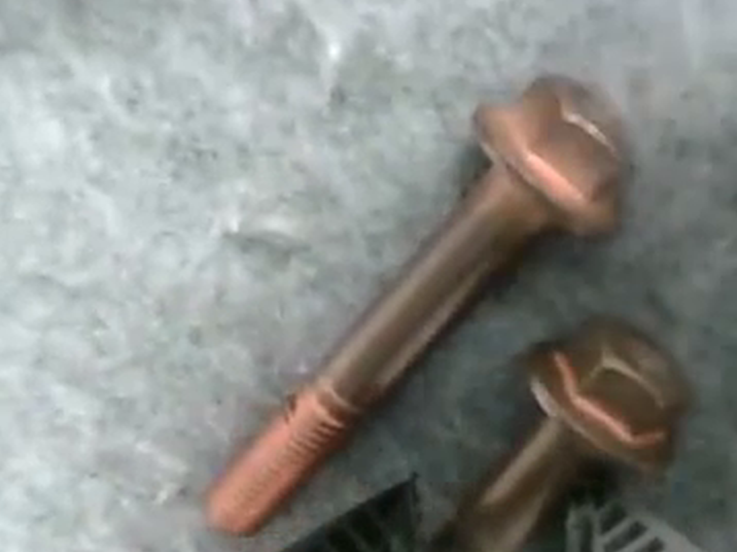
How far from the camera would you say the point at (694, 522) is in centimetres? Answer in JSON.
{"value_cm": 11.0}

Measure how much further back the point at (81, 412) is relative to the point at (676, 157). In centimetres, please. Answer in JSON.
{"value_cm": 3.4}

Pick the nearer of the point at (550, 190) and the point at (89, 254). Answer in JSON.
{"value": "point at (550, 190)"}

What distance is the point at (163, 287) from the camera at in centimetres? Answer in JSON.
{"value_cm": 12.4}

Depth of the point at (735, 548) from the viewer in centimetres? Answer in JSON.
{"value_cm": 10.9}

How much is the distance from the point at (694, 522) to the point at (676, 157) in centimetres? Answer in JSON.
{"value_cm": 4.5}

